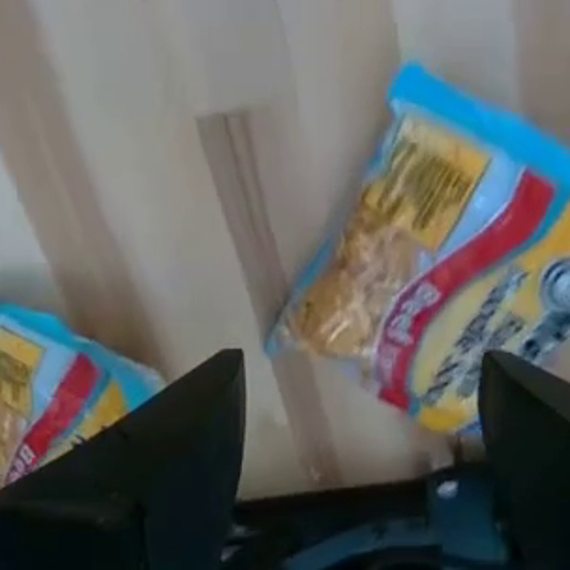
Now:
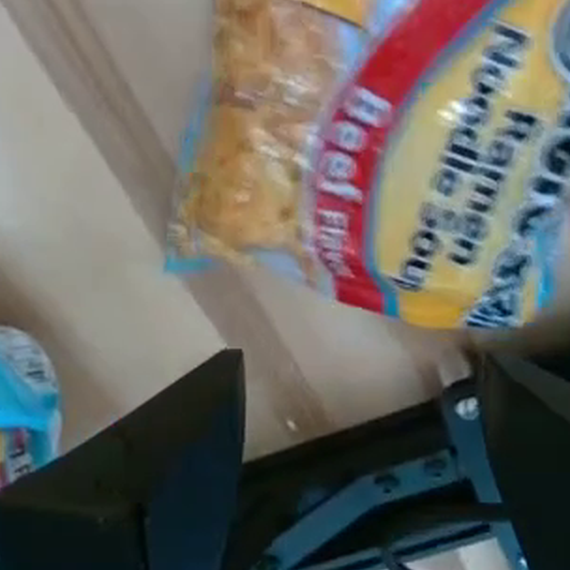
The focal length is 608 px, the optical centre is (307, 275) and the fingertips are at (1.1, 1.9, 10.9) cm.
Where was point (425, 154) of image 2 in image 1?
[455, 328]
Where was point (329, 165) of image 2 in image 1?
[396, 321]
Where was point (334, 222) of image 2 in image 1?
[391, 353]
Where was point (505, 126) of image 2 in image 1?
[506, 322]
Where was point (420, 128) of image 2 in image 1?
[455, 312]
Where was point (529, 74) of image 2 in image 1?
[524, 297]
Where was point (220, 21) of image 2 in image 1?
[351, 226]
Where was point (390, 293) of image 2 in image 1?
[416, 403]
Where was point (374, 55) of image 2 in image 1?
[437, 267]
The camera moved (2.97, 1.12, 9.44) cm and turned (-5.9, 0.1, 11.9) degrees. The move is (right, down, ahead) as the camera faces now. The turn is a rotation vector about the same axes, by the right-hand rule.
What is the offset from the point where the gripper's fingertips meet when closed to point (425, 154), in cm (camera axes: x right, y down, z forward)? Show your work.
Same point in image 1: (455, 328)
Lens distortion: small
Without the rotation = (455, 328) rotated by (5.9, -0.1, -11.9) degrees = (455, 234)
Parallax in y = 234 - 154 = 80 px
Pixels from centre = 234 - 275 = -41 px
Depth = (focal length * move down - pixels from centre * move ahead) / parallax = (608 * 1.12 - (-41) * 9.44) / 80 = (680.96 - (-387.04)) / 80 = 1068 / 80 = 13.3 cm
Right of the camera = (x - centre x) * depth / focal length = (425 - 307) * 13.3 / 608 = 2.6 cm
Down from the camera = (y - centre y) * depth / focal length = (154 - 275) * 13.3 / 608 = -2.6 cm
Offset = (right, down, depth) - fingertips = (2.6, -2.6, 13.3) - (1.1, 1.9, 10.9) = (1.5, -4.5, 2.4) cm
Between the fingers? no
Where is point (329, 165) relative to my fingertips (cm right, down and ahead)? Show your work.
Same point in image 1: (396, 321)
Lens distortion: small
Without the rotation = (396, 321) rotated by (5.9, -0.1, -11.9) degrees = (396, 240)
Parallax in y = 240 - 165 = 75 px
Pixels from centre = 240 - 275 = -35 px
Depth = (focal length * move down - pixels from centre * move ahead) / parallax = (608 * 1.12 - (-35) * 9.44) / 75 = (680.96 - (-330.4)) / 75 = 1011.36 / 75 = 13.5 cm
Right of the camera = (x - centre x) * depth / focal length = (329 - 307) * 13.5 / 608 = 0.5 cm
Down from the camera = (y - centre y) * depth / focal length = (165 - 275) * 13.5 / 608 = -2.4 cm
Offset = (right, down, depth) - fingertips = (0.5, -2.4, 13.5) - (1.1, 1.9, 10.9) = (-0.6, -4.3, 2.6) cm
Between the fingers? no
